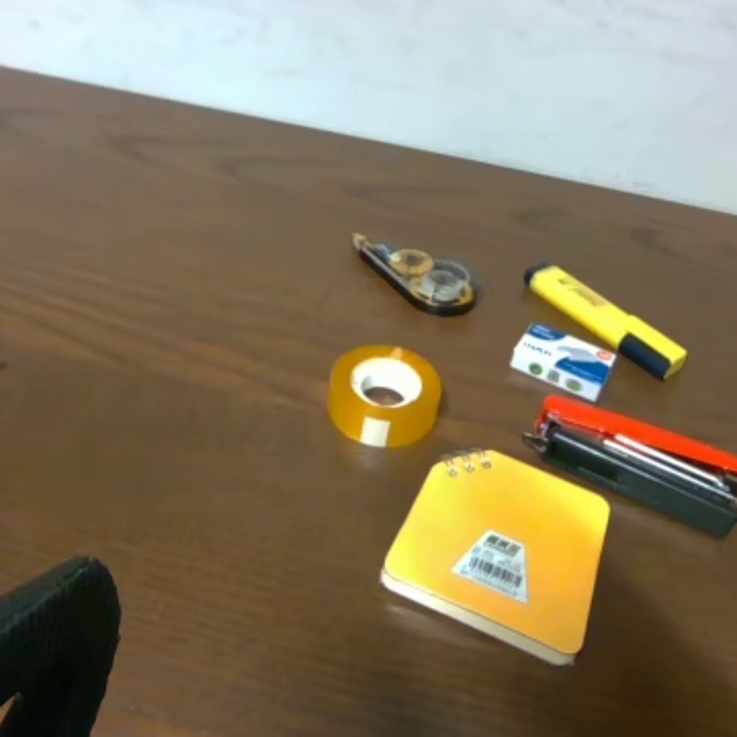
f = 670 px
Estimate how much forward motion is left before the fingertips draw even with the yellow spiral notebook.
About 138 mm along the axis.
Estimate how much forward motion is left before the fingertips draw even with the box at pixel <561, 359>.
About 264 mm along the axis.
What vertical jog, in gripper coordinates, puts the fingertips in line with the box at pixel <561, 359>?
Go 78 mm down.
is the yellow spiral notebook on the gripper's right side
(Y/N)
Y
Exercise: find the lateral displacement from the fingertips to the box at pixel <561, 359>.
It comes to 73 mm right.
